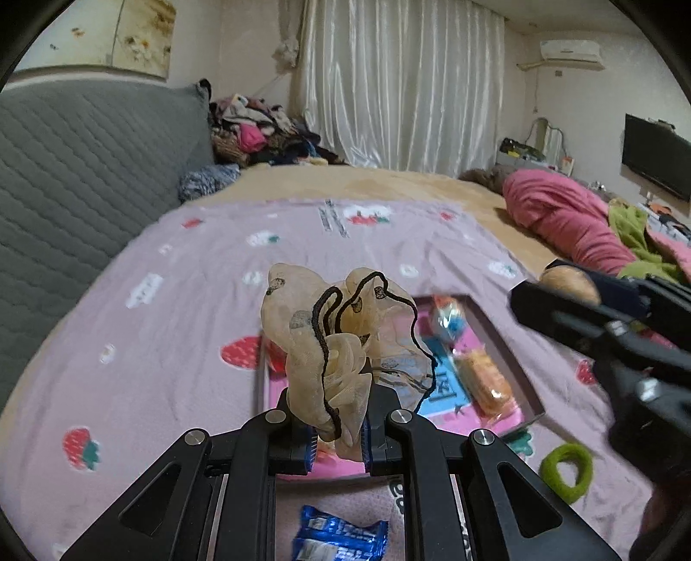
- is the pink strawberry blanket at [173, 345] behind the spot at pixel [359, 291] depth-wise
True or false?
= True
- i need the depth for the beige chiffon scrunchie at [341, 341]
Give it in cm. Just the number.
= 9.3
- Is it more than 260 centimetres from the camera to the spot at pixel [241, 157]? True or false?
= False
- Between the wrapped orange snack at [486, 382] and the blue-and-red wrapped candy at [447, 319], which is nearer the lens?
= wrapped orange snack
